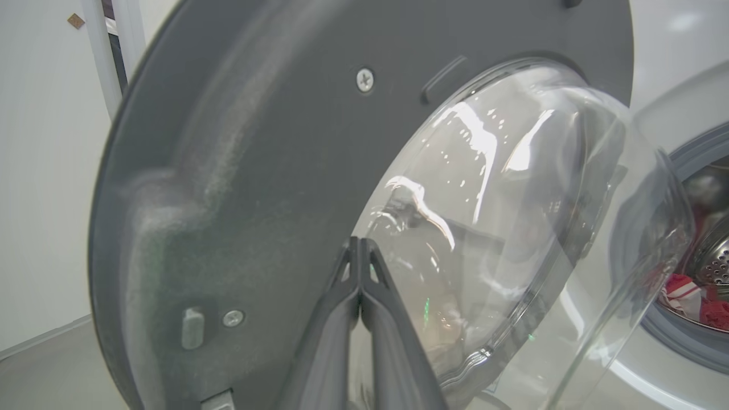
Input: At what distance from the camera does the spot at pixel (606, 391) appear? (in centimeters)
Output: about 39.0 centimeters
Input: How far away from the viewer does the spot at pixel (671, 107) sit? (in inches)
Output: about 10.6 inches
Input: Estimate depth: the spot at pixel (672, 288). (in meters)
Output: about 0.354 meters
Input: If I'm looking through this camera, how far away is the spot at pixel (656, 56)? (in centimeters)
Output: about 26.2 centimeters
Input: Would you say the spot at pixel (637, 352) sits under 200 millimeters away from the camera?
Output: nope
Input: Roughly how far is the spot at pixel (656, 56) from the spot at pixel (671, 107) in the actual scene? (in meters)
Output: about 0.056 meters
